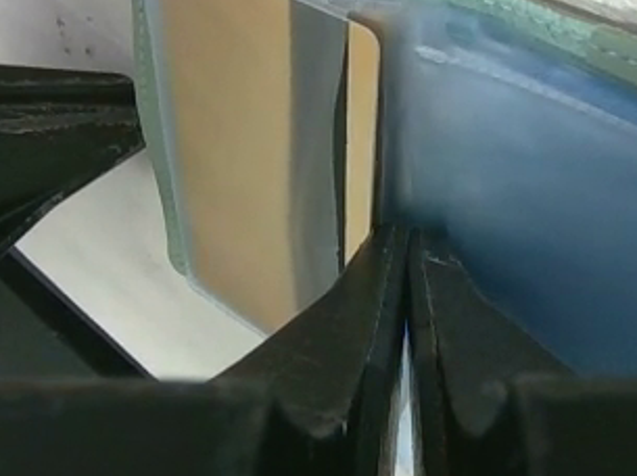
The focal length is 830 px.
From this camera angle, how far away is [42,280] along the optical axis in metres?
0.332

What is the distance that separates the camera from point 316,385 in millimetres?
79

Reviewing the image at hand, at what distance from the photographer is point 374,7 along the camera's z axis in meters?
0.126

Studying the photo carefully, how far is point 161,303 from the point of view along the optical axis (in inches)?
9.94

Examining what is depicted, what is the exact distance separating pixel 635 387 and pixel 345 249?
0.402ft

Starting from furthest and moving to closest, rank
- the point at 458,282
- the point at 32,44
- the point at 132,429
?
the point at 32,44
the point at 458,282
the point at 132,429

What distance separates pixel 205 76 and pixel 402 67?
5.0 cm

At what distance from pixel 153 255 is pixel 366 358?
0.523 ft

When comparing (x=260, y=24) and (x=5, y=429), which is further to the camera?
(x=260, y=24)

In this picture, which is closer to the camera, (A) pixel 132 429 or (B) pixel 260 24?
(A) pixel 132 429

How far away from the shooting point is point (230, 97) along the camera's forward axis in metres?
0.160

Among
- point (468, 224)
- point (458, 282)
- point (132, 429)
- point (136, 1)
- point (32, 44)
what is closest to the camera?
point (132, 429)

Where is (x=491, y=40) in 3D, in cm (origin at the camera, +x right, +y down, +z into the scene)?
(2.5, -2.9, 11.6)

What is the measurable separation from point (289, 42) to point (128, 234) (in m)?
0.120

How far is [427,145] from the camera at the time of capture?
131 millimetres

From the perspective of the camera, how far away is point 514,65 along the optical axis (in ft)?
0.374

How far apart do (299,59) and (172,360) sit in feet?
0.496

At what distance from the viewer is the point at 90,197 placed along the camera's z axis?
0.250 metres

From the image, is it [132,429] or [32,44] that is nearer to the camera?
[132,429]

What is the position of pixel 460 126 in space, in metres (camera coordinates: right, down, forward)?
(0.022, -0.017, 0.125)

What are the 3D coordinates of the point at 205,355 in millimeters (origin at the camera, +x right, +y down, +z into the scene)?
(-32, 33, 249)

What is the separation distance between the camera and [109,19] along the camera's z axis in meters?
0.193
